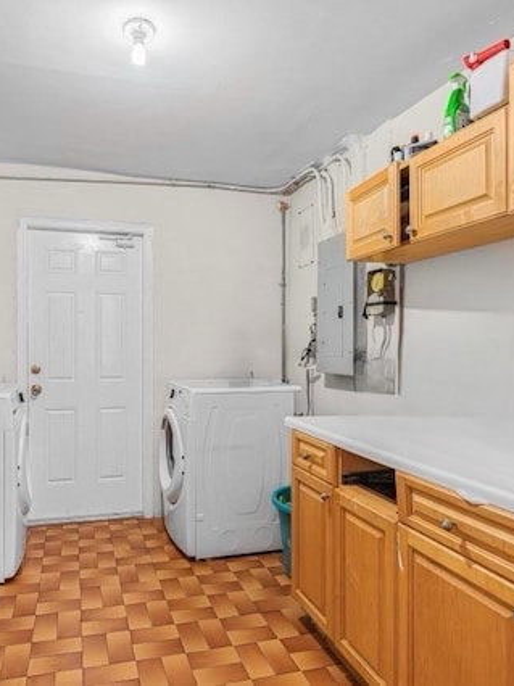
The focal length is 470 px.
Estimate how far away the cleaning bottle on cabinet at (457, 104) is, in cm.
163.4
